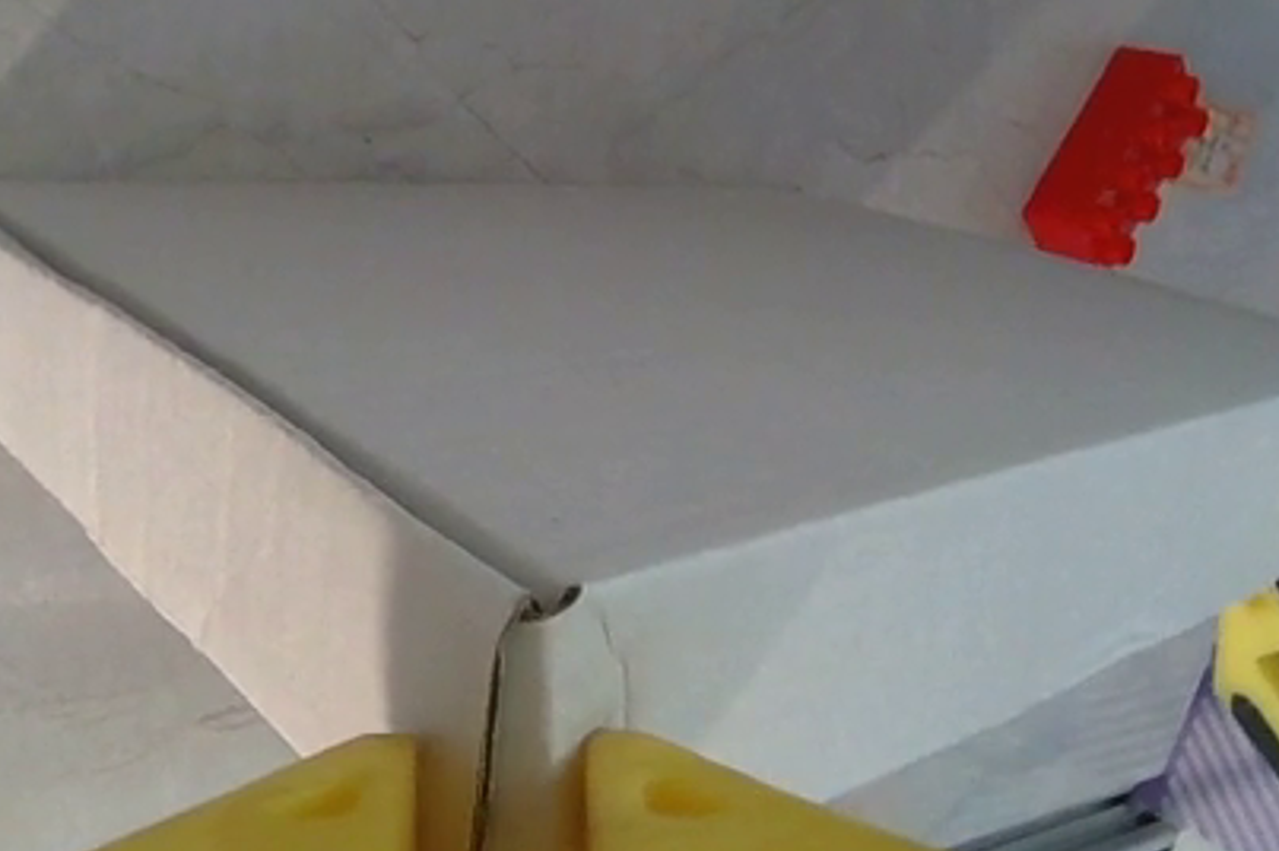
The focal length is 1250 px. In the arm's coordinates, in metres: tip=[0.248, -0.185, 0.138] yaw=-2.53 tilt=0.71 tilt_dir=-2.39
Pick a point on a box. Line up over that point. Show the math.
Box: pixel (693, 427)
Going straight down, the gripper lands at: (329, 669)
Gap right in the picture ≈ 0.036 m
Gap up in the picture ≈ 0.015 m
Picture right, in the arm's axes = (cos(yaw), sin(yaw)) = (cos(-2.53), sin(-2.53)) = (-0.819, -0.574)
Picture up, in the arm's axes = (-sin(yaw), cos(yaw)) = (0.574, -0.819)
Move = gap right × picture right + gap up × picture up = 0.036 × (-0.819, -0.574) + 0.015 × (0.574, -0.819) = (-0.021, -0.033) m
Goal = tip + move = (0.248, -0.185) + (-0.021, -0.033) = (0.227, -0.218) m
Distance to move = √((-0.021)² + (-0.033)²) = 0.039 m
Lined up before the move (within 0.02 m)? 0.039 ≥ 0.02, so no
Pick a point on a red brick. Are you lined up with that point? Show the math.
Red brick: pixel (1121, 150)
Going straight down, the gripper lands at: (329, 669)
Gap right in the picture ≈ 0.329 m
Gap up in the picture ≈ -0.016 m (measured parallel to the ground, though from here the point appears above the landing spot)
Picture right, in the arm's axes = (cos(yaw), sin(yaw)) = (cos(-2.53), sin(-2.53)) = (-0.819, -0.574)
Picture up, in the arm's axes = (-sin(yaw), cos(yaw)) = (0.574, -0.819)
Move = gap right × picture right + gap up × picture up = 0.329 × (-0.819, -0.574) + (-0.016) × (0.574, -0.819) = (-0.279, -0.176) m
Goal = tip + move = (0.248, -0.185) + (-0.279, -0.176) = (-0.031, -0.361) m
Distance to move = √((-0.279)² + (-0.176)²) = 0.330 m
Lined up (within 0.02 m)? 0.330 ≥ 0.02, so no
